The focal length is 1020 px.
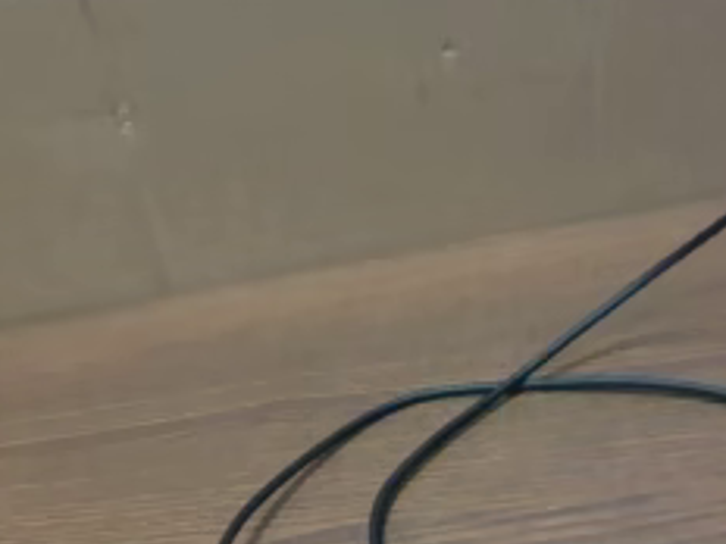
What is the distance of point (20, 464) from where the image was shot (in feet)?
1.62

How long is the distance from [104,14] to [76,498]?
288 mm

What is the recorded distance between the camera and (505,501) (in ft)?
1.34

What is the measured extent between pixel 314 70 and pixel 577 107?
146mm

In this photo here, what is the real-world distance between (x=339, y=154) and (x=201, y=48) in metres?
0.10

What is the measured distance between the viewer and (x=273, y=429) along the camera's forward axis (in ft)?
1.59

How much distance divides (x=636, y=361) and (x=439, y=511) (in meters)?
0.13

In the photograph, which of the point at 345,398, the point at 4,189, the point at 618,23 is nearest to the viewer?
the point at 345,398

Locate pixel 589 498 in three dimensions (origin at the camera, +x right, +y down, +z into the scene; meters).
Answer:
(0.082, 0.085, 0.403)

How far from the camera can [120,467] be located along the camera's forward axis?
18.72 inches

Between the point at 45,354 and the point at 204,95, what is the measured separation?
18.6 cm

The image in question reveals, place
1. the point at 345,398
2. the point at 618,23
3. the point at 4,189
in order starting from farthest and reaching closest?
the point at 4,189 > the point at 618,23 > the point at 345,398

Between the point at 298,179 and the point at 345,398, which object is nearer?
the point at 345,398

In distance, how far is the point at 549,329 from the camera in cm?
52.2

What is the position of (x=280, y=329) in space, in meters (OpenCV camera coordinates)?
(-0.048, 0.033, 0.577)

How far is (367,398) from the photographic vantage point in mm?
494

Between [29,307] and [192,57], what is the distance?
0.676 ft

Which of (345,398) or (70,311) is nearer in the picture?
(345,398)

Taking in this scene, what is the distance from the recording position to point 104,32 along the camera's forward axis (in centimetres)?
59.0

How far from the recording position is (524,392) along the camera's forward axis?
0.48 m

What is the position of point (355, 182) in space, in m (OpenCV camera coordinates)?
(-0.007, -0.053, 0.625)

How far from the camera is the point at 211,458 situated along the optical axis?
471 mm

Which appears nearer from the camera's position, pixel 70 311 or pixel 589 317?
pixel 589 317
